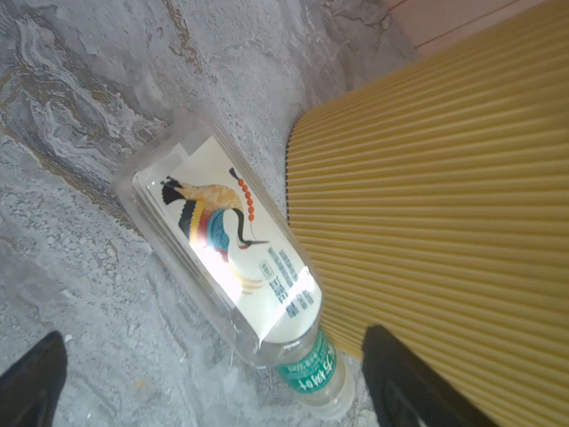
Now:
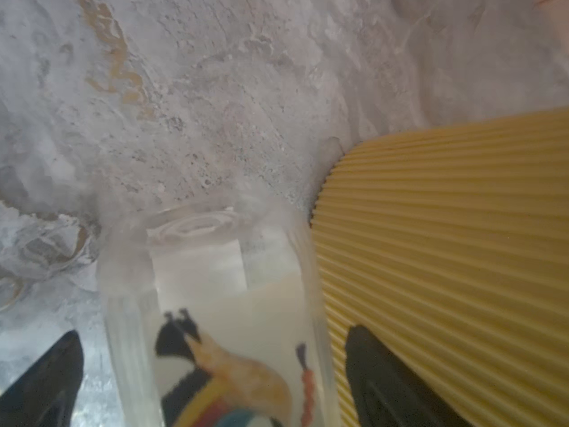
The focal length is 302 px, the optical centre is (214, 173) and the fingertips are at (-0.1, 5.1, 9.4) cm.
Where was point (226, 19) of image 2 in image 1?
[238, 27]
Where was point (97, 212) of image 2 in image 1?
[172, 120]
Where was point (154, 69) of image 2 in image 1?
[202, 47]
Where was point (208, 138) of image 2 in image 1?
[230, 90]
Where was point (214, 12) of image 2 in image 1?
[232, 22]
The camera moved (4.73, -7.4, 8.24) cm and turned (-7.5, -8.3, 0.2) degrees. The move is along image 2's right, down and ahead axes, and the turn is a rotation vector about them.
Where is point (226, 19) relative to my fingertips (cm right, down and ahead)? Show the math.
Match in image 1: (238, 27)
Lens distortion: small
With the camera's turn undone = (238, 27) rotated by (7.5, 8.3, -0.2) degrees = (286, -30)
Shift in x = 286 - 226 = 60 px
Pixels from centre = 286 - 214 = 72 px
Depth = (focal length * move right - pixels from centre * move ahead) / shift = (302 * 4.73 - 72 * 8.24) / 60 = (1428.46 - 593.28) / 60 = 835.18 / 60 = 13.9 cm
Right of the camera ≈ 0.6 cm
Down from the camera ≈ -6.6 cm
Offset = (right, down, depth) - fingertips = (0.6, -6.6, 13.9) - (-0.1, 5.1, 9.4) = (0.7, -11.7, 4.5) cm
Would the fingertips close on that exact spot? no
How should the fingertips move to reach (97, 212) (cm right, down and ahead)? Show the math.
Match in image 1: (172, 120)
Lens distortion: small
With the camera's turn undone = (172, 120) rotated by (7.5, 8.3, -0.2) degrees = (215, 79)
Shift in y = 79 - 212 = -133 px
Pixels from centre = 79 - 173 = -94 px
Depth = (focal length * move down - pixels from centre * move ahead) / shift = (302 * (-7.4) - (-94) * 8.24) / (-133) = (-2234.8 - (-774.56)) / (-133) = -1460.24 / (-133) = 11.0 cm
Right of the camera = (x - centre x) * depth / focal length = (97 - 214) * 11.0 / 302 = -4.3 cm
Down from the camera = (y - centre y) * depth / focal length = (212 - 173) * 11.0 / 302 = 1.4 cm
Offset = (right, down, depth) - fingertips = (-4.3, 1.4, 11.0) - (-0.1, 5.1, 9.4) = (-4.2, -3.7, 1.6) cm
Would the fingertips close on that exact spot? no
